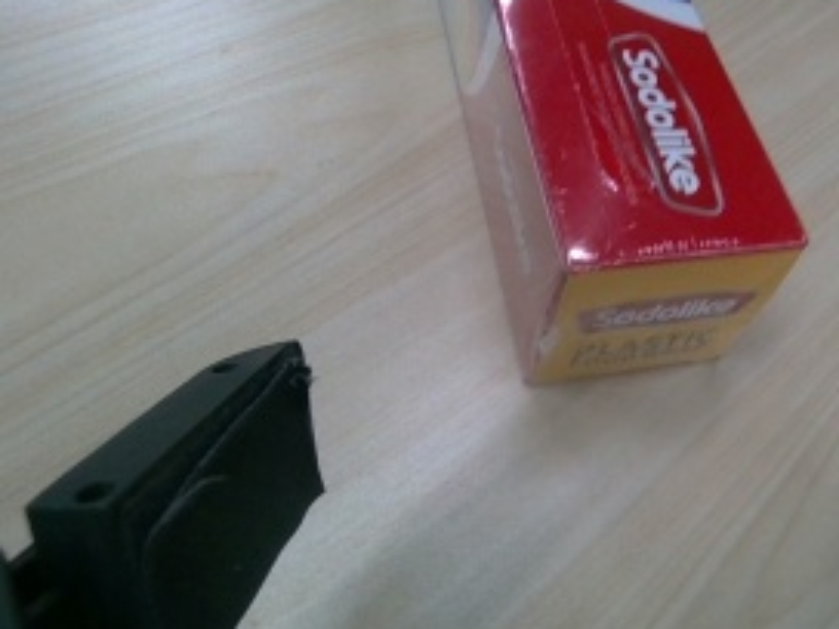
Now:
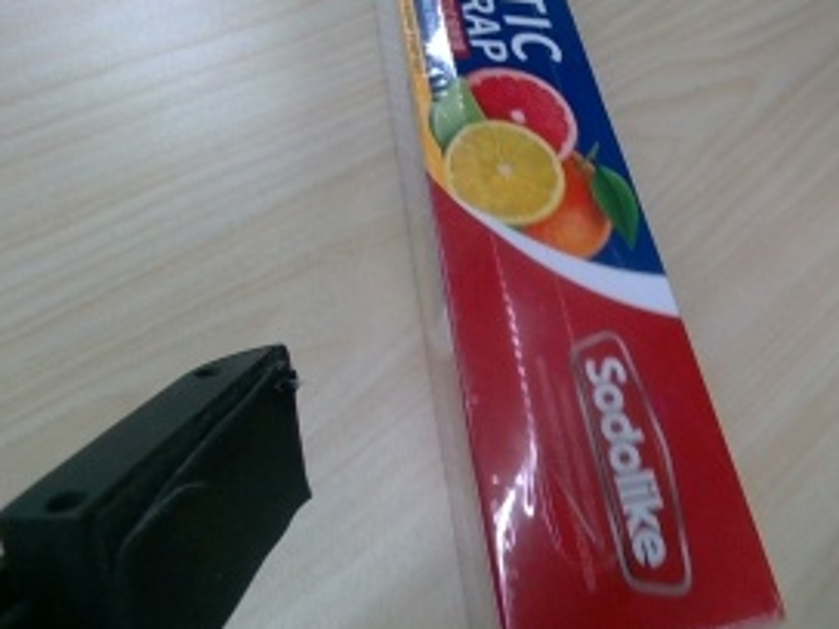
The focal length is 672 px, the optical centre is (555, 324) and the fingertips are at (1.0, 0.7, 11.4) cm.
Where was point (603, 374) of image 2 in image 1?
[638, 61]
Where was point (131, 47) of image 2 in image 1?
out of view
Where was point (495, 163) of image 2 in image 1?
out of view
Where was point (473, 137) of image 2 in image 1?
out of view
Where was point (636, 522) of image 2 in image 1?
[672, 163]
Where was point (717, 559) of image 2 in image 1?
[747, 197]
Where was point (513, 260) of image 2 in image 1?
out of view
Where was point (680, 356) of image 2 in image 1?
[706, 57]
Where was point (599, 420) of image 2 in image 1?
[636, 91]
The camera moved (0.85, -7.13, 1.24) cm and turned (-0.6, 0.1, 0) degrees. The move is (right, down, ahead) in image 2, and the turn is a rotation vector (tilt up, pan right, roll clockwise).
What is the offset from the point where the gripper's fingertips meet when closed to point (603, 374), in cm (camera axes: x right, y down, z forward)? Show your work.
Same point in image 1: (638, 61)
Lens distortion: small
With the camera's turn undone = (638, 61) rotated by (0.6, -0.1, 0) degrees = (637, 53)
Disparity in y = 53 − 374 = -321 px
Pixels from centre = 53 − 324 = -271 px
Depth = (focal length × move down − pixels from centre × move ahead) ÷ disparity = (672 × (-7.13) − (-271) × 1.24) ÷ (-321) = (-4791.36 − (-336.04)) ÷ (-321) = -4455.32 ÷ (-321) = 13.9 cm
Right of the camera = (x − centre x) × depth ÷ focal length = (603 − 555) × 13.9 ÷ 672 = 1.0 cm
Down from the camera = (y − centre y) × depth ÷ focal length = (374 − 324) × 13.9 ÷ 672 = 1.0 cm
Offset = (right, down, depth) − fingertips = (1.0, 1.0, 13.9) − (1.0, 0.7, 11.4) = (0.0, 0.3, 2.5) cm
If I closed now, would that point be between the fingertips? no
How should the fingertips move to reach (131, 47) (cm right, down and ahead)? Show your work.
Same point in image 1: out of view, so can't triangulate
Estimated depth ≈ 22.7 cm
Right of the camera ≈ -14.5 cm
Down from the camera ≈ -9.5 cm
Offset = (right, down, depth) − fingertips = (-14.5, -9.5, 22.7) − (1.0, 0.7, 11.4) = (-15.5, -10.2, 11.3) cm
If I closed now, would that point be between the fingertips? no
